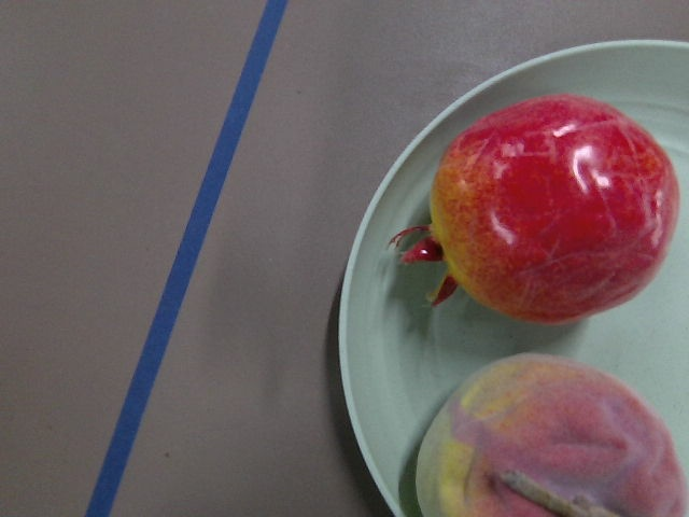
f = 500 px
> Distance from the surface at (394, 485) to the surface at (547, 116)? Use cm.
around 14.4 centimetres
> Distance from the surface at (118, 358) to the surface at (449, 205)? Use cm.
around 15.8 centimetres
> Distance from the surface at (153, 366) to the surface at (310, 225)? Use cm.
around 9.3 centimetres
